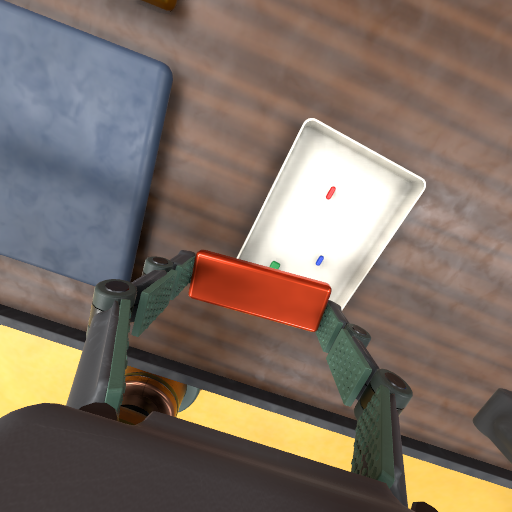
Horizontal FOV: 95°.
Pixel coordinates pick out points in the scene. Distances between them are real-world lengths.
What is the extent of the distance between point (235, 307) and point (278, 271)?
0.04 meters

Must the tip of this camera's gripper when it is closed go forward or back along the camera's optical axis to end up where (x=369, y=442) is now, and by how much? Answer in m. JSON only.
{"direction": "back", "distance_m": 0.087}

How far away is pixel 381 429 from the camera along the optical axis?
3.09 inches

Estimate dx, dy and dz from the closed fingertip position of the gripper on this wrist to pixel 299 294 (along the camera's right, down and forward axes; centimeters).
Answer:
(3.0, -0.4, -0.5)

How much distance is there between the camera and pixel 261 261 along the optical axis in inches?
14.64

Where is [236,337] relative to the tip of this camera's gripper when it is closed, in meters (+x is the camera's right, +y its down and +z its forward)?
(-0.035, 0.116, 0.250)

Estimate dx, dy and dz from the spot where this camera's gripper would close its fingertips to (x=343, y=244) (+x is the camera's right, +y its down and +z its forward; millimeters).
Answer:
(135, -48, 190)

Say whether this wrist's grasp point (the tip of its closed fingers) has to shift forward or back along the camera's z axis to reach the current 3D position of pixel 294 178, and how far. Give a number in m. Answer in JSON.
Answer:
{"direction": "forward", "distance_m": 0.167}

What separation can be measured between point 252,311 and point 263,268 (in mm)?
33

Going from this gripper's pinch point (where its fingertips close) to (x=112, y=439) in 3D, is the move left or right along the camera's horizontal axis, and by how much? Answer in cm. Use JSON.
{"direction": "left", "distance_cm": 2.2}

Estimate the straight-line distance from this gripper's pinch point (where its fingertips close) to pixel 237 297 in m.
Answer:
0.01

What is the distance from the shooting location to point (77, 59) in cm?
28.6

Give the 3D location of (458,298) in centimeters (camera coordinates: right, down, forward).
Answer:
(32.9, 6.9, 37.7)

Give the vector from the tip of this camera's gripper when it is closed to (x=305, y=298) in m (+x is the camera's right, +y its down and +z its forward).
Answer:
(0.034, -0.001, -0.005)

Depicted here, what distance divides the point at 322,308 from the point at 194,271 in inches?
3.72

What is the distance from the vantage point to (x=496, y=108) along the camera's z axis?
30.3cm

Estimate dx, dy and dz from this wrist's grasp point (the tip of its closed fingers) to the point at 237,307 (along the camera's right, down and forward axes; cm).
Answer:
(-1.4, 0.7, 0.2)

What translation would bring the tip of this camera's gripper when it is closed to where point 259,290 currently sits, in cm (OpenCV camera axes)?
(0.2, -0.6, -0.3)

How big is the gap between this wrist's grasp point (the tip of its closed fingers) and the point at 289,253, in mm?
208

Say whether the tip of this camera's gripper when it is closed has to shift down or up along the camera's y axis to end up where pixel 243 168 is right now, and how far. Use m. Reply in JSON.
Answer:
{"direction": "up", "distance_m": 0.158}
